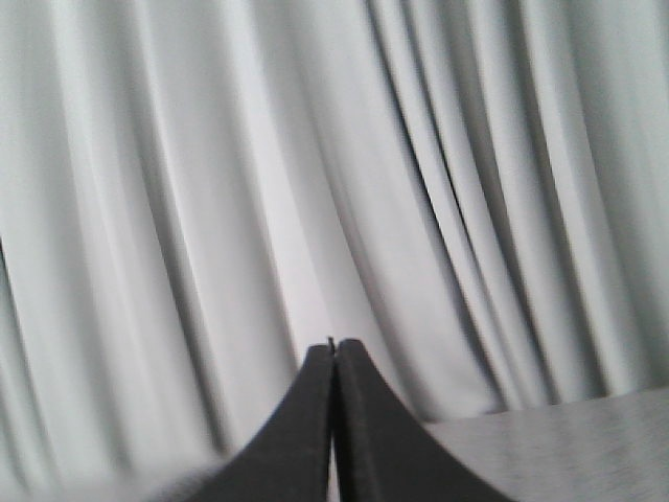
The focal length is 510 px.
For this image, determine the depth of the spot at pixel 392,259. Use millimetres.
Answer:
The estimated depth of the spot at pixel 392,259 from the camera is 689 millimeters.
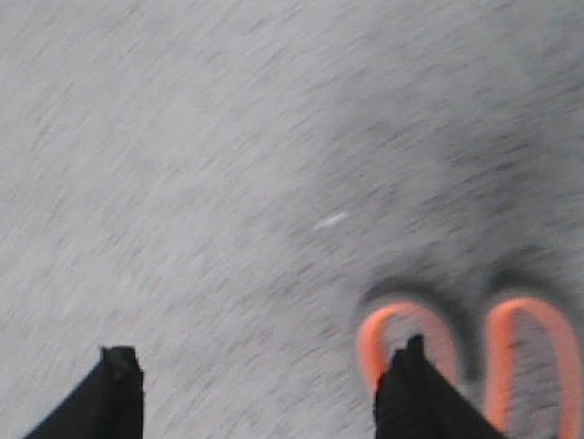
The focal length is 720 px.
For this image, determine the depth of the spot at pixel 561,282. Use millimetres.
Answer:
The estimated depth of the spot at pixel 561,282 from the camera is 228 millimeters.
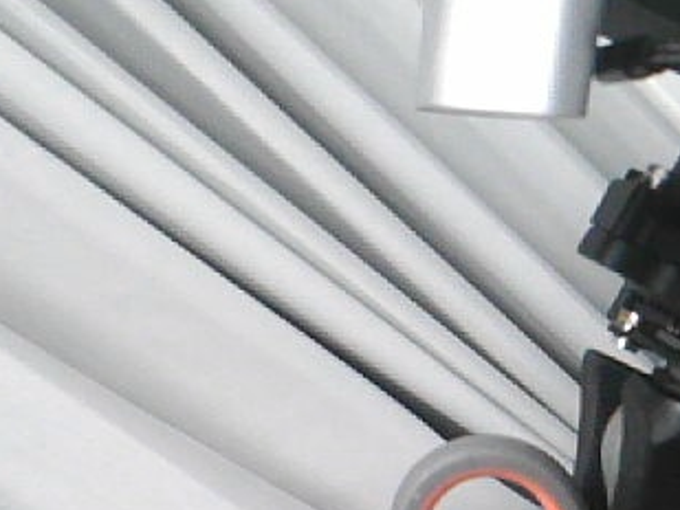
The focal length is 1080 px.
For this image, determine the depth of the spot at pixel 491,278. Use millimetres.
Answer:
The estimated depth of the spot at pixel 491,278 from the camera is 830 millimeters.
